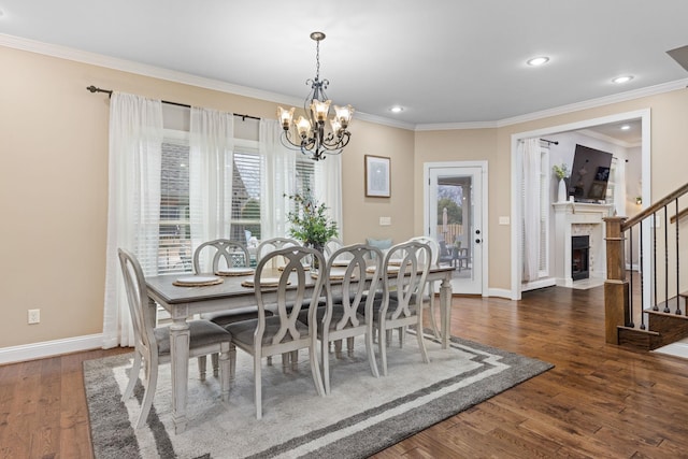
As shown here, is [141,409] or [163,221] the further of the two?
[163,221]

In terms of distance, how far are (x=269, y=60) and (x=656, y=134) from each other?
4.30m

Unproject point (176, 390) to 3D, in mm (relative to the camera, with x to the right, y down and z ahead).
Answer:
(-896, 865, 2068)

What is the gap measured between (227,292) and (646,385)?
2.94 meters

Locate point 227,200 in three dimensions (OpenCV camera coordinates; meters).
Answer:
(-1.25, -0.31, 4.12)

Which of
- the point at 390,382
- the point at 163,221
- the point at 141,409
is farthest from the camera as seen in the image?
the point at 163,221

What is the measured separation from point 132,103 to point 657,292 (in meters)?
5.86

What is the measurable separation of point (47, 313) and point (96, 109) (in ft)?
6.11

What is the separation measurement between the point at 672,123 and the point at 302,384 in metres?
4.73

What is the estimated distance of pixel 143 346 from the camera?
2303 millimetres

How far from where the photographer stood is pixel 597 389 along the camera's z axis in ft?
8.67

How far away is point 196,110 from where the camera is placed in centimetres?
396

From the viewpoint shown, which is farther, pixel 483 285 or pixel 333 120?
pixel 483 285

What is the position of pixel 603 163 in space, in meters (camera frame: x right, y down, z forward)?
(5.09, -1.28, 7.55)

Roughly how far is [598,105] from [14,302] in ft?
21.3

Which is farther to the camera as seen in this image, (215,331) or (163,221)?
(163,221)

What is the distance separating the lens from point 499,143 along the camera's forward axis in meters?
5.87

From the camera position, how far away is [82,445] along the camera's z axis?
2.00 meters

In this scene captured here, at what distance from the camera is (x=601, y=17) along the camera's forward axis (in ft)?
9.47

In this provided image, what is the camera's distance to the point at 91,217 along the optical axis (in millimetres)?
3518

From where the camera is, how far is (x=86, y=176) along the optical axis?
11.5 feet

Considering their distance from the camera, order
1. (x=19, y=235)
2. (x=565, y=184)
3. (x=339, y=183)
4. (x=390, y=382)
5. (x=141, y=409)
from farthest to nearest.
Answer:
1. (x=565, y=184)
2. (x=339, y=183)
3. (x=19, y=235)
4. (x=390, y=382)
5. (x=141, y=409)

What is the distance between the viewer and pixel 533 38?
10.5ft
